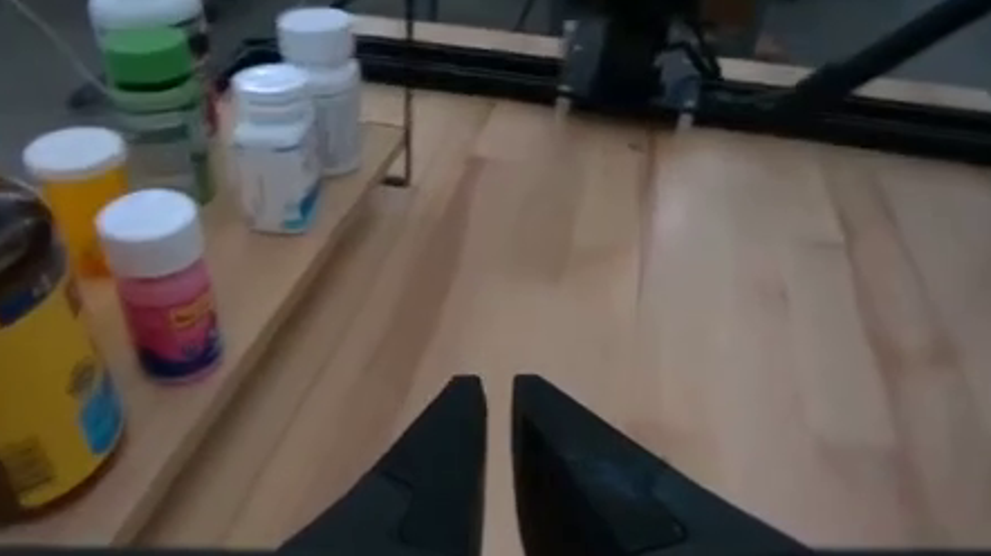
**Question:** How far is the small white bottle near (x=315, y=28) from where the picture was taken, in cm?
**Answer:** approximately 41.5 cm

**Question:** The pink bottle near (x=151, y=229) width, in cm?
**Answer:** approximately 3.4 cm

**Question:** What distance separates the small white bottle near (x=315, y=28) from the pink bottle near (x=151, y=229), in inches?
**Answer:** approximately 7.5 in

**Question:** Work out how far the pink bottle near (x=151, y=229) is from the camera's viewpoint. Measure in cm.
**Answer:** approximately 27.7 cm

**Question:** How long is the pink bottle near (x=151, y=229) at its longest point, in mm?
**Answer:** approximately 84 mm

